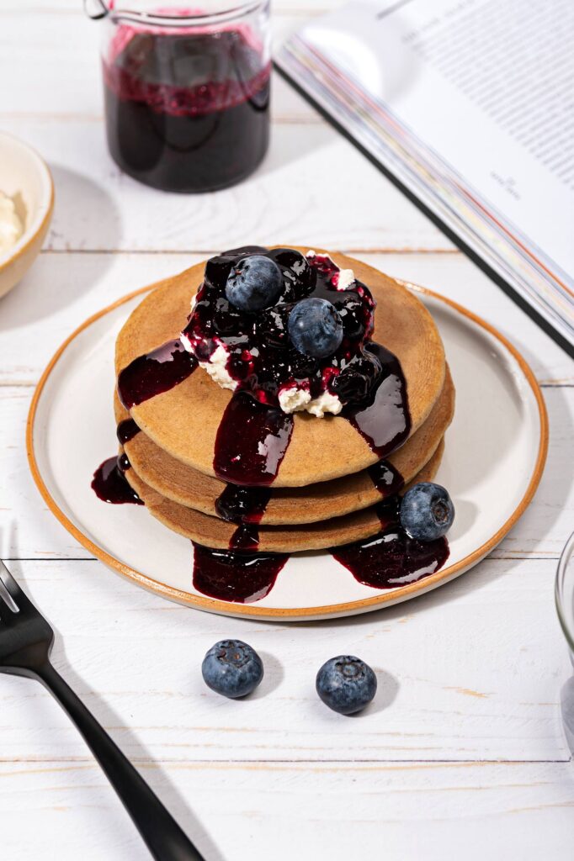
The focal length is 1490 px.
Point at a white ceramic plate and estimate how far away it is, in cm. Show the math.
Location: (308, 578)
Edge pixels: (36, 478), (544, 457)
Size in the image = sqrt((544 - 36)^2 + (478 - 457)^2) = 508 px
Physical size ≈ 16.7 cm
Distance from the camera = focal length * physical size / size in the image = 1490 * 16.7 / 508 = 49.0 cm
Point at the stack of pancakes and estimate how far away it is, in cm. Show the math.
Location: (316, 445)
Edge pixels: (124, 445), (451, 414)
Size in the image = sqrt((451 - 124)^2 + (445 - 414)^2) = 328 px
Physical size ≈ 10.1 cm
Distance from the camera = focal length * physical size / size in the image = 1490 * 10.1 / 328 = 45.9 cm
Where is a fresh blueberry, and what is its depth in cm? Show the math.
Location: (231, 668)
Edge pixels: (204, 659), (262, 678)
Size in the image = sqrt((262 - 204)^2 + (678 - 659)^2) = 61 px
Physical size ≈ 1.8 cm
Distance from the camera = focal length * physical size / size in the image = 1490 * 1.8 / 61 = 44.0 cm
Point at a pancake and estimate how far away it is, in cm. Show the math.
Location: (289, 499)
Edge pixels: (150, 486), (432, 455)
Size in the image = sqrt((432 - 150)^2 + (486 - 455)^2) = 284 px
Physical size ≈ 8.7 cm
Distance from the camera = focal length * physical size / size in the image = 1490 * 8.7 / 284 = 45.6 cm
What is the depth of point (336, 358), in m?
0.449
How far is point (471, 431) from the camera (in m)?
0.500
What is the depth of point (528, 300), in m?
0.567
